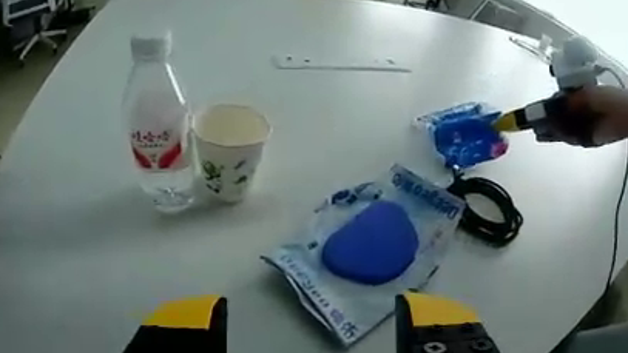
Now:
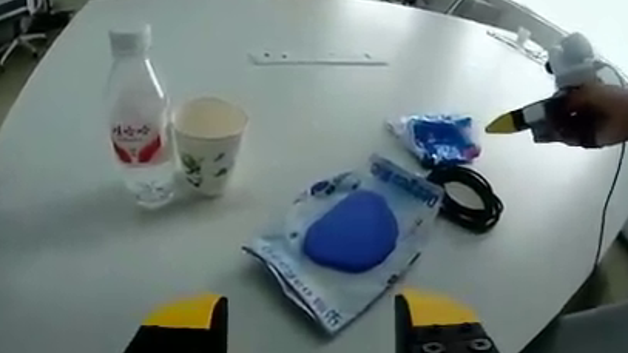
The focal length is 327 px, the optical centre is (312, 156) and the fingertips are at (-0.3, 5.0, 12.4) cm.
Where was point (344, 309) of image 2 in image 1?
[361, 321]
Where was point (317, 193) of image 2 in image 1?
[338, 202]
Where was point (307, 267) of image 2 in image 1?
[326, 278]
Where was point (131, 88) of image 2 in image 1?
[152, 94]
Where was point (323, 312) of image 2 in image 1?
[339, 324]
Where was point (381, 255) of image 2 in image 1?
[400, 267]
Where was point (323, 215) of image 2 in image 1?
[343, 224]
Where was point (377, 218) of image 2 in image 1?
[397, 229]
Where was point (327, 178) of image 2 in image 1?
[349, 187]
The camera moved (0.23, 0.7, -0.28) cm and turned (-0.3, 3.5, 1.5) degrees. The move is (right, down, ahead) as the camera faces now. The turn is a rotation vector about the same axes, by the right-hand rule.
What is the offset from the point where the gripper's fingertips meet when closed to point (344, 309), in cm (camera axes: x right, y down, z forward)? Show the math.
Same point in image 1: (361, 321)
Lens distortion: too large to triangulate
Depth by eye ≈ 24.6 cm
Right of the camera ≈ 2.7 cm
Down from the camera ≈ 12.5 cm
From the fingertips = (right, down, depth) - fingertips = (2.7, 12.5, 24.6) - (-0.3, 5.0, 12.4) = (3.0, 7.5, 12.2) cm
Would closing now pinch that exact spot? no
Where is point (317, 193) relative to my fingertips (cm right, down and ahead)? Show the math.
Same point in image 1: (338, 202)
Lens distortion: small
Corrected for the turn = (338, 202) rotated by (0.3, -3.5, -1.5) degrees = (319, 200)
Disparity in y = 200 - 193 = 7 px, too small to triangulate
Depth by eye ≈ 34.4 cm
Right of the camera = (x - centre x) × depth / focal length = (317 - 312) × 34.4 / 327 = 0.5 cm
Down from the camera = (y - centre y) × depth / focal length = (193 - 156) × 34.4 / 327 = 3.9 cm
From the fingertips = (right, down, depth) - fingertips = (0.5, 3.9, 34.4) - (-0.3, 5.0, 12.4) = (0.8, -1.1, 22.0) cm
Would closing now pinch that exact spot? no
